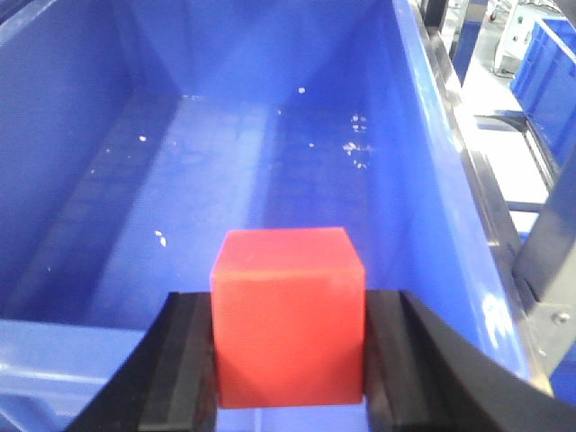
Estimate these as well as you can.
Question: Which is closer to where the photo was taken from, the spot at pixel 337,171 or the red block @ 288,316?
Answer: red block @ 288,316

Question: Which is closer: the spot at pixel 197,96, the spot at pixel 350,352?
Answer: spot at pixel 350,352

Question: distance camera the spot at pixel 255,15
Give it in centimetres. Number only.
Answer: 53.9

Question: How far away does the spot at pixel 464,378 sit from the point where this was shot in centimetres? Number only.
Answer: 7.2

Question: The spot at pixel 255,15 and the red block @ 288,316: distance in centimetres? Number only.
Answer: 50.8

